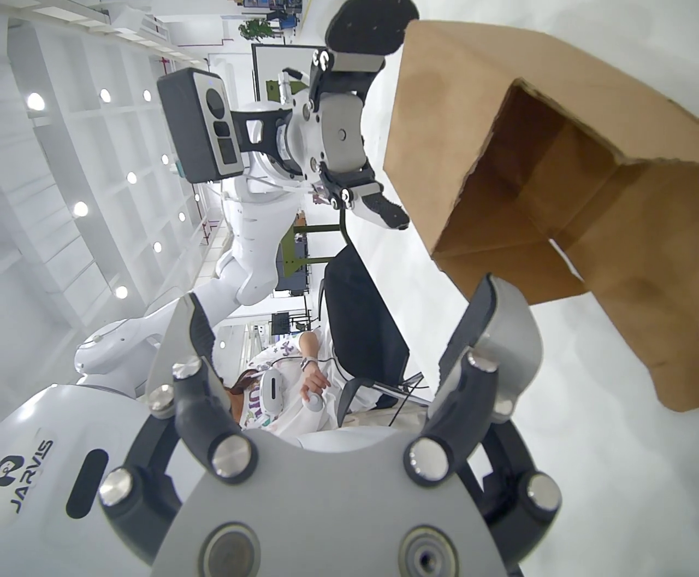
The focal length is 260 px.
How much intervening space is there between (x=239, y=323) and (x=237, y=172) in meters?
5.470

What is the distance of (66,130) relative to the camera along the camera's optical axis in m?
3.388

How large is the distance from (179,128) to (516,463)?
0.762 ft

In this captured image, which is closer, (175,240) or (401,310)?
(401,310)

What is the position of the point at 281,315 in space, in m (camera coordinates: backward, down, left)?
(-5.144, 0.810, 1.220)

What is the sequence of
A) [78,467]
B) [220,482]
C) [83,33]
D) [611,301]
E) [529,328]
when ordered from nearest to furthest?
[220,482] → [529,328] → [611,301] → [78,467] → [83,33]

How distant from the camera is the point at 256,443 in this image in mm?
60

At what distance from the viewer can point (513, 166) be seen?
0.511 feet

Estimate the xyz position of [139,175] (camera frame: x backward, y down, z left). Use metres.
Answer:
(-4.749, -1.852, 3.852)

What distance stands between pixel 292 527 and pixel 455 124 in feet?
0.419

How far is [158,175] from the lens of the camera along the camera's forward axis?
523.5cm

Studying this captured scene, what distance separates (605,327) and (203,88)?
0.259m

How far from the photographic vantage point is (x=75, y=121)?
3502mm

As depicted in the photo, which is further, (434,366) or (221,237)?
(221,237)

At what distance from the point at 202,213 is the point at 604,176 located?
7.558 m

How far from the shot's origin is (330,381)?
88.6cm

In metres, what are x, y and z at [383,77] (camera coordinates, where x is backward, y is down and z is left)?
(-0.331, -0.257, -0.053)

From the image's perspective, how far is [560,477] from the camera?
0.479ft

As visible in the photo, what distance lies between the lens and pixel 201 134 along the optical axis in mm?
161

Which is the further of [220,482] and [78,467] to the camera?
[78,467]

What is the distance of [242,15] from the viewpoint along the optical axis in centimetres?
381.4

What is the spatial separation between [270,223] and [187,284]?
6.278 metres

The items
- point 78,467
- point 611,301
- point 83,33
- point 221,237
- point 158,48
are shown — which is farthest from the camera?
point 221,237
